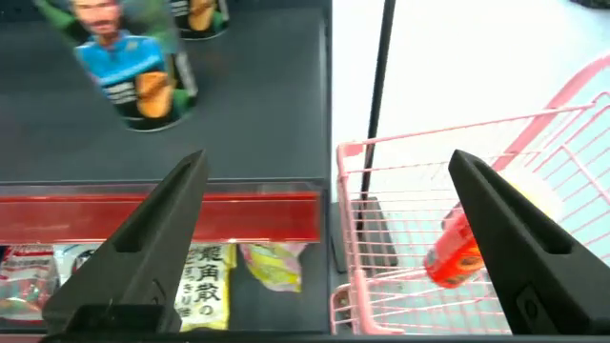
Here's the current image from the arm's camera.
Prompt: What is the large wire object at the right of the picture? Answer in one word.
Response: Basket

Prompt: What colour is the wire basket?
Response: Pink

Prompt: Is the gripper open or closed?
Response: Open

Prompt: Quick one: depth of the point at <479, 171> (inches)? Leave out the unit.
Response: 4.2

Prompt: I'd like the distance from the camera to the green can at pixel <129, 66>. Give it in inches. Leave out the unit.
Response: 7.7

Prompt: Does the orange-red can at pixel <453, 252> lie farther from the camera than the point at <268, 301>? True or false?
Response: false

